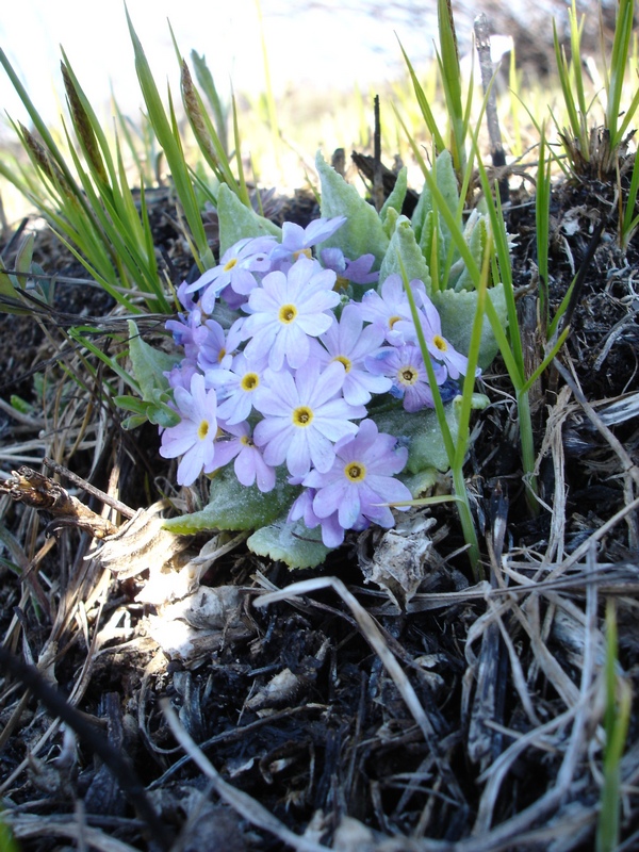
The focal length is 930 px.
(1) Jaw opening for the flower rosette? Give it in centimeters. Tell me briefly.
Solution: The width of the flower rosette is 6.9 centimetres.
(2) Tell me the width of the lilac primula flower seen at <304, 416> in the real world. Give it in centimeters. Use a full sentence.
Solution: The span of the lilac primula flower seen at <304, 416> from edge to edge is 2.1 centimetres.
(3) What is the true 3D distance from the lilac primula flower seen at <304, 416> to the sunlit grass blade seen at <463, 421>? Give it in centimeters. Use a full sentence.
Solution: The vector from the lilac primula flower seen at <304, 416> to the sunlit grass blade seen at <463, 421> has a length of 3.3 centimetres.
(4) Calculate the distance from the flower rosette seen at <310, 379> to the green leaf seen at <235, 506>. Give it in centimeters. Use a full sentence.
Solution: A string stretched from the flower rosette seen at <310, 379> to the green leaf seen at <235, 506> would measure 2.9 centimetres.
